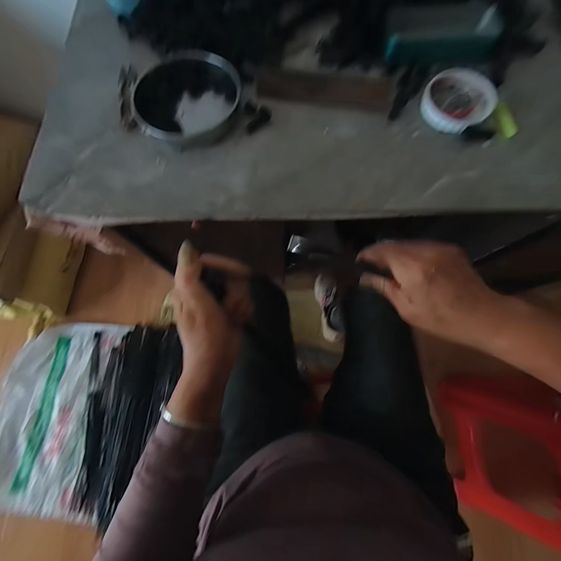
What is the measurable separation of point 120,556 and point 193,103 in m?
0.517

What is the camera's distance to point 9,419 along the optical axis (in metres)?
1.022

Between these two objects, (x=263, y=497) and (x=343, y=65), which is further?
(x=343, y=65)

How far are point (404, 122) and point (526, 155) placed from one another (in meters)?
0.162

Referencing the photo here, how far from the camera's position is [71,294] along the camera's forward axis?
3.610 ft

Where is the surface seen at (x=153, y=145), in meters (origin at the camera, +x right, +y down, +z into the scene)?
(-0.172, -0.183, 0.371)

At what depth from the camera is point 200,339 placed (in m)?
0.246

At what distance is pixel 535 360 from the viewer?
206mm

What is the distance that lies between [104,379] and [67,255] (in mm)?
499

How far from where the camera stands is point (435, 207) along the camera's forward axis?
0.351 meters

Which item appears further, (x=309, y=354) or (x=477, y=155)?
(x=309, y=354)

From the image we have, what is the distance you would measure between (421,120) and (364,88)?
0.301 feet

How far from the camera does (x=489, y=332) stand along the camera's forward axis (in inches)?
8.73

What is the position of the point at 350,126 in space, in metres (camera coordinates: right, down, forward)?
(0.098, -0.215, 0.382)

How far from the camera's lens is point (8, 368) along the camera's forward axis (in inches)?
41.92

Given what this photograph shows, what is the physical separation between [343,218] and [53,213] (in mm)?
377

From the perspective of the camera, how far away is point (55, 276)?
1021mm

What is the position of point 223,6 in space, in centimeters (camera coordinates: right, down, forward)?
(-8.9, -42.8, 42.8)

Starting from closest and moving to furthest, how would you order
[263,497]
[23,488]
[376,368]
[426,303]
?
[426,303] → [263,497] → [376,368] → [23,488]

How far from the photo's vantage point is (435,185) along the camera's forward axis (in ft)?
1.170

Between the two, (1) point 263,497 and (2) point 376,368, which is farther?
(2) point 376,368

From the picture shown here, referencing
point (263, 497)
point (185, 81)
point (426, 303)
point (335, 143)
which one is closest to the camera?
point (426, 303)

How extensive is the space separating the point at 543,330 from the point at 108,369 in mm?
1249
